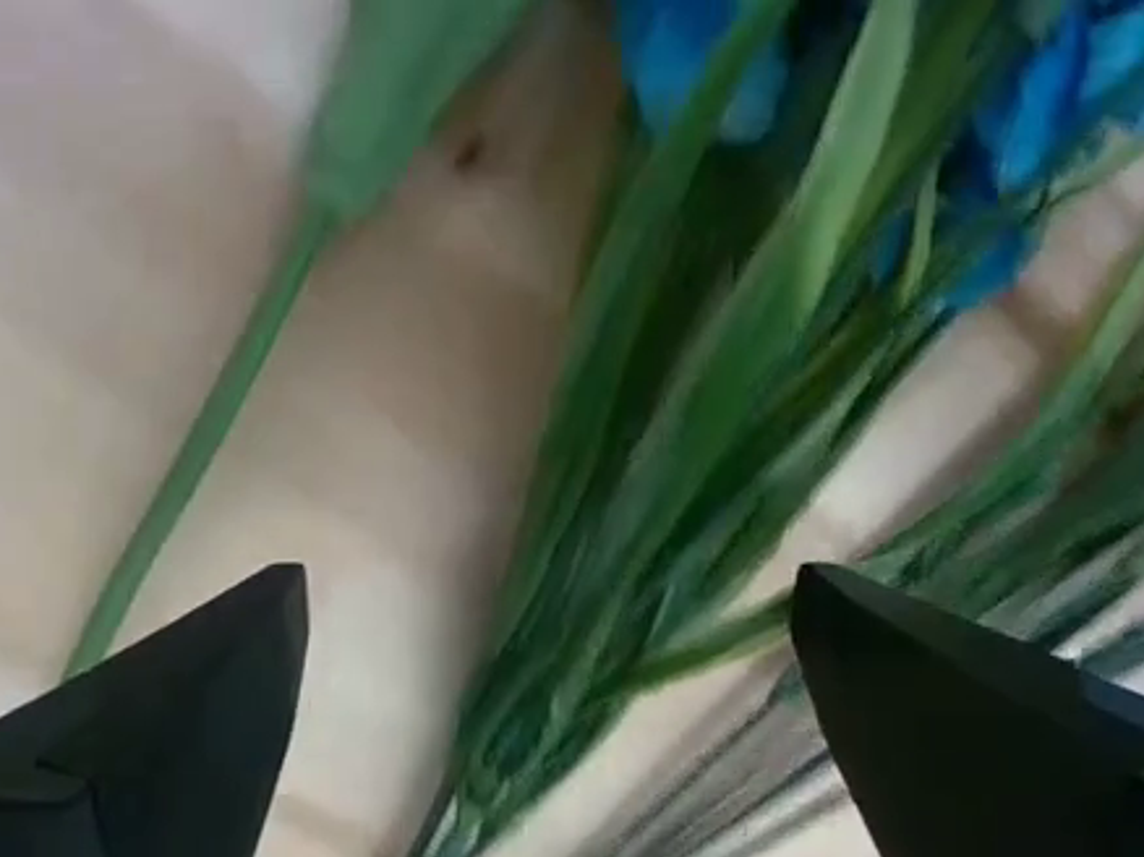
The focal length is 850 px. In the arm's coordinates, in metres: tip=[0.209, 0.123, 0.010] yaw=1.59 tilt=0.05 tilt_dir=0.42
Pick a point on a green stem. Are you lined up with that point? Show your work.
Green stem: pixel (319, 226)
Going straight down, the gripper lands at: (573, 605)
Error right in the picture ≈ -0.033 m
Error up in the picture ≈ 0.045 m
Picture right, in the arm's axes = (cos(yaw), sin(yaw)) = (cos(1.59), sin(1.59)) = (-0.019, 1.000)
Picture up, in the arm's axes = (-sin(yaw), cos(yaw)) = (-1.000, -0.019)
Move = error right × picture right + error up × picture up = -0.033 × (-0.019, 1.000) + 0.045 × (-1.000, -0.019) = (-0.044, -0.034) m
Target = tip + move = (0.209, 0.123) + (-0.044, -0.034) = (0.165, 0.089) m
Length of the move = √((-0.044)² + (-0.034)²) = 0.056 m
Lined up (within 0.02 m)? 0.056 ≥ 0.02, so no
